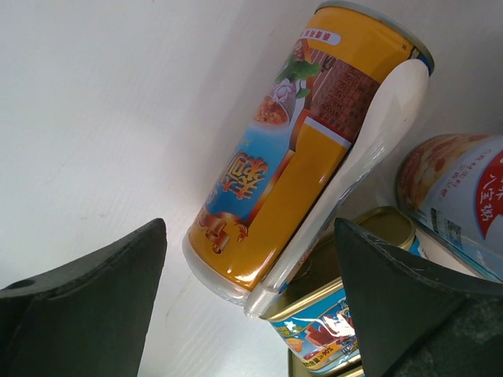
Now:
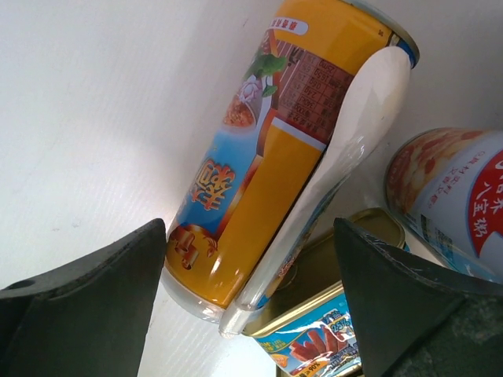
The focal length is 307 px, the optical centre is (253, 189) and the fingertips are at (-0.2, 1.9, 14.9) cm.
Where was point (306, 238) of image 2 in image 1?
[325, 229]
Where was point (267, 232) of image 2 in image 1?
[293, 221]
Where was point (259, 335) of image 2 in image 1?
[276, 320]
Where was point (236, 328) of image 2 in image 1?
[261, 309]
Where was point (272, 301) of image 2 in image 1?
[288, 290]
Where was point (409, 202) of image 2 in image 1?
[420, 198]
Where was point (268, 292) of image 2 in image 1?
[289, 279]
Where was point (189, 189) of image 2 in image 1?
[219, 180]
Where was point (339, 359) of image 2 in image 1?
[351, 344]
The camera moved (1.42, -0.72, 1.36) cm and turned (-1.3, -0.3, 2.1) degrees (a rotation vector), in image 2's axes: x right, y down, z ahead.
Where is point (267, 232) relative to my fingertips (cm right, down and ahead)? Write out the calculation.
Match in image 1: (293, 221)
Lens distortion: small
With the camera's turn undone = (293, 221) rotated by (1.3, 0.3, -2.1) degrees = (296, 212)
Shift in x = 296 - 267 = 29 px
Pixels from centre = 296 - 253 = 43 px
Depth = (focal length * move right - pixels from centre * move ahead) / shift = (307 * 1.42 - 43 * 1.36) / 29 = (435.94 - 58.48) / 29 = 377.46 / 29 = 13.0 cm
Right of the camera = (x - centre x) * depth / focal length = (267 - 253) * 13.0 / 307 = 0.6 cm
Down from the camera = (y - centre y) * depth / focal length = (232 - 189) * 13.0 / 307 = 1.8 cm
Offset = (right, down, depth) - fingertips = (0.6, 1.8, 13.0) - (-0.2, 1.9, 14.9) = (0.8, -0.1, -1.9) cm
Would closing now pinch that exact spot? maybe
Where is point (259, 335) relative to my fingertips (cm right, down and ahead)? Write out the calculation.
Match in image 1: (276, 320)
Lens distortion: small
With the camera's turn undone = (276, 320) rotated by (1.3, 0.3, -2.1) degrees = (282, 311)
Shift in y = 311 - 335 = -24 px
Pixels from centre = 311 - 189 = 122 px
Depth = (focal length * move down - pixels from centre * move ahead) / shift = (307 * (-0.72) - 122 * 1.36) / (-24) = (-221.04 - 165.92) / (-24) = -386.96 / (-24) = 16.1 cm
Right of the camera = (x - centre x) * depth / focal length = (259 - 253) * 16.1 / 307 = 0.3 cm
Down from the camera = (y - centre y) * depth / focal length = (335 - 189) * 16.1 / 307 = 7.7 cm
Offset = (right, down, depth) - fingertips = (0.3, 7.7, 16.1) - (-0.2, 1.9, 14.9) = (0.5, 5.8, 1.2) cm
Would closing now pinch that exact spot? no
